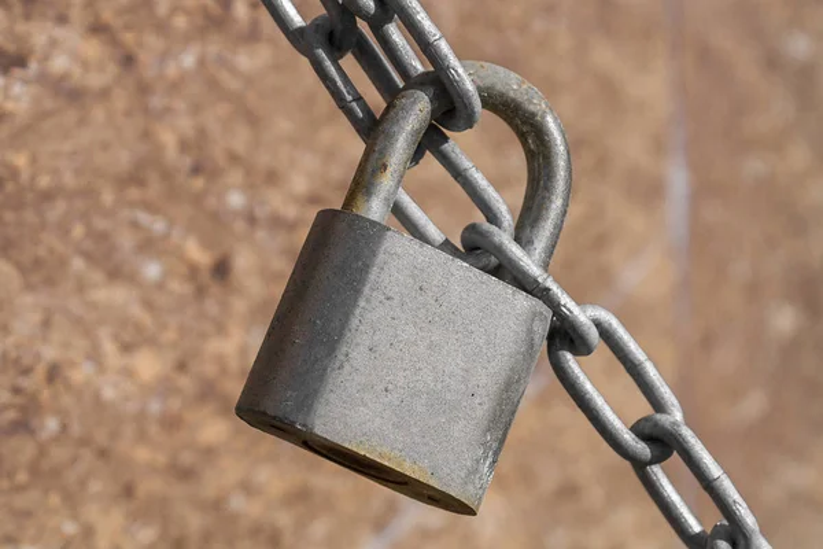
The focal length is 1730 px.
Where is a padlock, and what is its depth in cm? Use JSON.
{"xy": [409, 319], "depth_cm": 31.8}
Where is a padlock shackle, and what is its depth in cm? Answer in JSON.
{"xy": [495, 100], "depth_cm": 32.9}
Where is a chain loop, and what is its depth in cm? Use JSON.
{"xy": [600, 402], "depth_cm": 33.0}
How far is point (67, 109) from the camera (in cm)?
41.9
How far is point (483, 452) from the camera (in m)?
0.32
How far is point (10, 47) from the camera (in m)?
0.41
